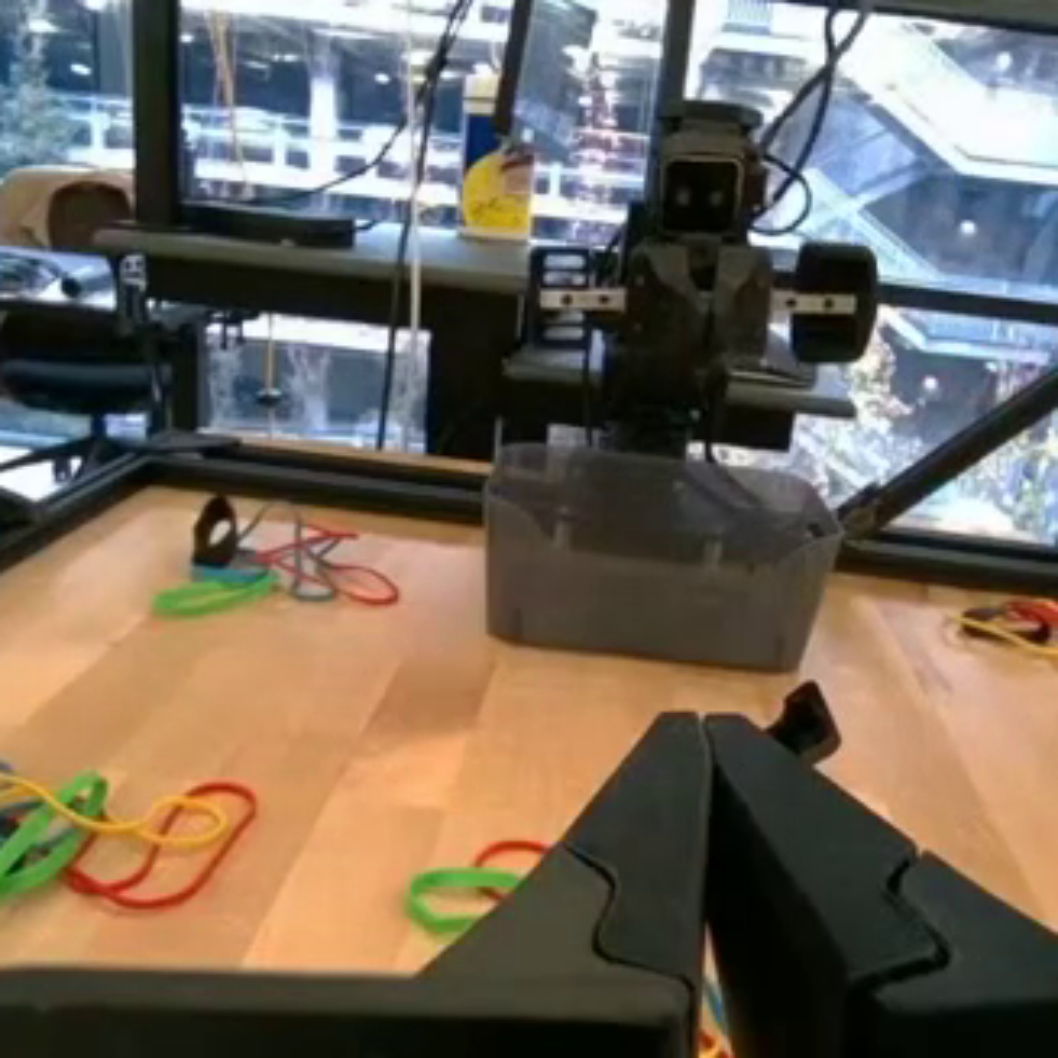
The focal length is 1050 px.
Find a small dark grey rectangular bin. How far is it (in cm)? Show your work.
Location: (664, 554)
Endpoints: (488, 539), (825, 576)
Span in the image = √((825 − 488)² + (576 − 539)²) = 339 px
Physical span ≈ 18.1 cm
Distance = focal length × physical span / span in the image = 1050 × 18.1 / 339 = 56.1 cm
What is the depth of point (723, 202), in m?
0.559
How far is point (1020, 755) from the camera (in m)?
0.521
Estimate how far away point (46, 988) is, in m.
0.035
